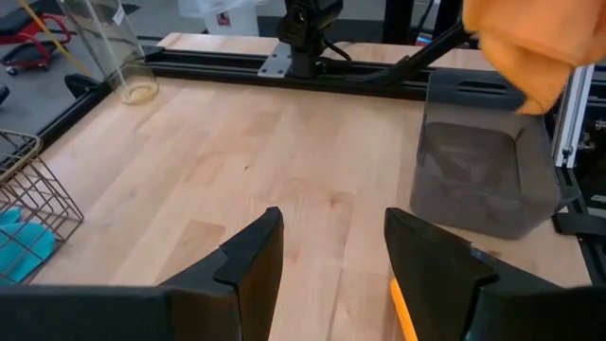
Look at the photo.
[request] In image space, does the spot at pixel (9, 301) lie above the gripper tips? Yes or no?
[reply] no
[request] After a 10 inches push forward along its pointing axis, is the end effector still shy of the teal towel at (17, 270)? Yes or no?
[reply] no
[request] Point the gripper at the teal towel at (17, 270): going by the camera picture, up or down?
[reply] down
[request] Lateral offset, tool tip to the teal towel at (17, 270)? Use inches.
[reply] left 12.6
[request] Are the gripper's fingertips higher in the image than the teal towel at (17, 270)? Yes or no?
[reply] yes
